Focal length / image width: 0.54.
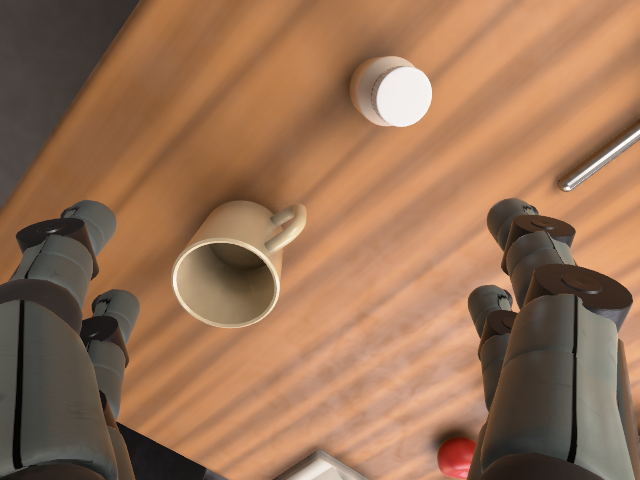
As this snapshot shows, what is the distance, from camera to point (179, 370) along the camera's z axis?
438 mm

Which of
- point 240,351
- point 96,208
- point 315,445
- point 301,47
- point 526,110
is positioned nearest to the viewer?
point 96,208

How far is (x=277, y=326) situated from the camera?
0.412 metres

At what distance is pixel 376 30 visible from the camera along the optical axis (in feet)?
0.929

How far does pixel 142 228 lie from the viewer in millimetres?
353

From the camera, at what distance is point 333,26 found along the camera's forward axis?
0.922ft

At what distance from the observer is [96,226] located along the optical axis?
113 mm

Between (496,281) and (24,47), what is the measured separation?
1258mm

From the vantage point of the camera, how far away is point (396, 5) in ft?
0.906

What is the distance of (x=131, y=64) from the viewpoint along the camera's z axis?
0.289m

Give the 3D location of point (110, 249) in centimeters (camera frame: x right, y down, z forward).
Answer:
(-21.3, 1.0, 36.2)

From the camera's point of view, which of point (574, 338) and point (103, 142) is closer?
point (574, 338)

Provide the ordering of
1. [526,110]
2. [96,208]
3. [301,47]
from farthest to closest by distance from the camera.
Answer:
[526,110] → [301,47] → [96,208]

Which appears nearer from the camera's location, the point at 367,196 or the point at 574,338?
the point at 574,338

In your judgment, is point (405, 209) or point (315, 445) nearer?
point (405, 209)

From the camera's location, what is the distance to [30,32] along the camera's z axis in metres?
0.933

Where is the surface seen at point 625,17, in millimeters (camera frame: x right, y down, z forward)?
(243, -177, 284)

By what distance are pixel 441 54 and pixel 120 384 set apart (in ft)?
1.027

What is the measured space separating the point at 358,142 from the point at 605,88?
0.709 ft

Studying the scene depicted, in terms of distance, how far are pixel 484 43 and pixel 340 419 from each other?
0.461 meters

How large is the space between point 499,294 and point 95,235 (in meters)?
0.143

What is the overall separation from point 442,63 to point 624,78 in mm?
159

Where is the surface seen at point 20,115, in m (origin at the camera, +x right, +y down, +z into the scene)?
(-0.860, -0.357, 1.022)
